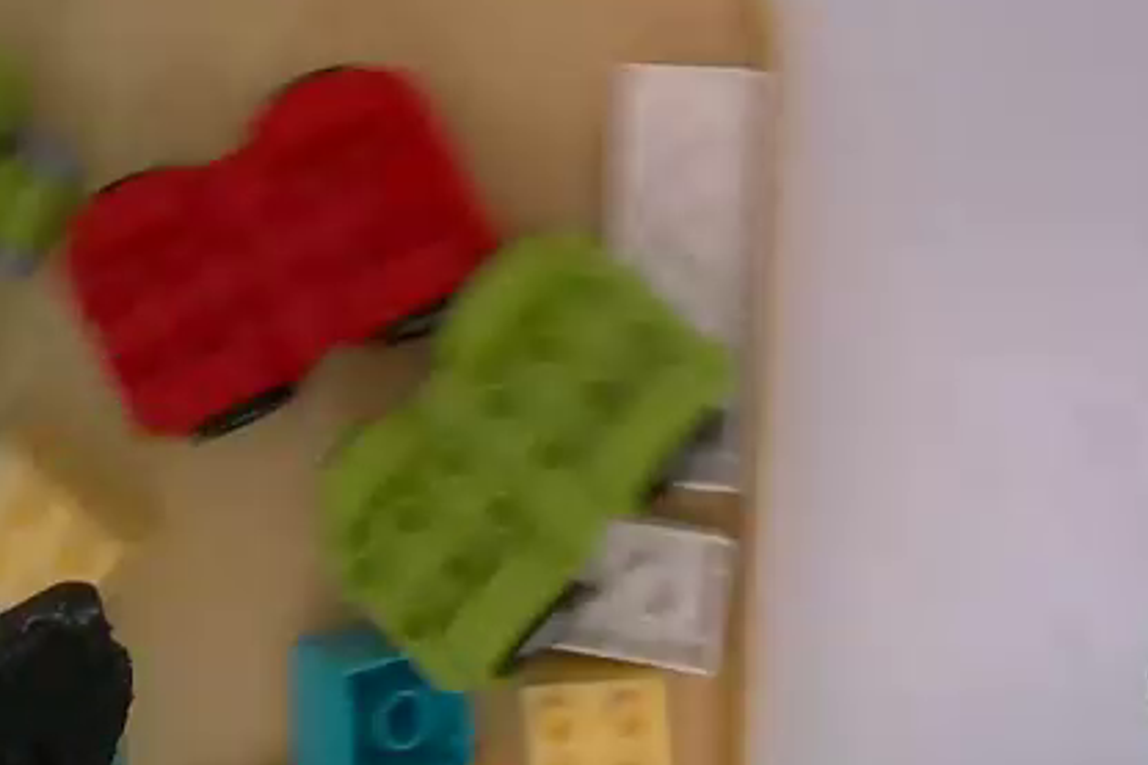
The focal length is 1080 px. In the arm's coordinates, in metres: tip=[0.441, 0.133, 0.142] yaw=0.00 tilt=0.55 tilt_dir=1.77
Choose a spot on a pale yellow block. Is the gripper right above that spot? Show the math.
Pale yellow block: pixel (597, 733)
Where the gripper would land: (716, 463)
Gap right in the image ≈ -0.027 m
Gap up in the image ≈ -0.059 m
Image right, in the arm's axes = (cos(yaw), sin(yaw)) = (cos(0.00), sin(0.00)) = (1.000, 0.000)
Image up, in the arm's axes = (-sin(yaw), cos(yaw)) = (0.000, 1.000)
Move = gap right · image right + gap up · image up = -0.027 · (1.000, 0.000) + (-0.059) · (0.000, 1.000) = (-0.027, -0.059) m
New position = tip + move = (0.441, 0.133) + (-0.027, -0.059) = (0.414, 0.074) m
Distance to move = √((-0.027)² + (-0.059)²) = 0.065 m
Lined up (within 0.02 m)? 0.065 ≥ 0.02, so no
